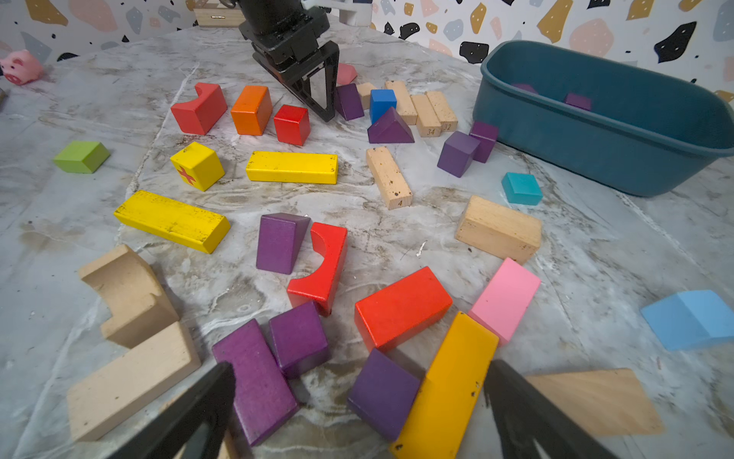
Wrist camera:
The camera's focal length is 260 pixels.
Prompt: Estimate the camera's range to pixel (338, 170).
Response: Around 28.3 cm.

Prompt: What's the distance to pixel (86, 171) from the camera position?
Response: Around 26.1 cm.

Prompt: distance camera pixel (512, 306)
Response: Around 18.3 cm.

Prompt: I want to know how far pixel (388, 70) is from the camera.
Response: Around 43.8 cm.

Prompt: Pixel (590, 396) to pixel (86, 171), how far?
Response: Around 45.2 cm.

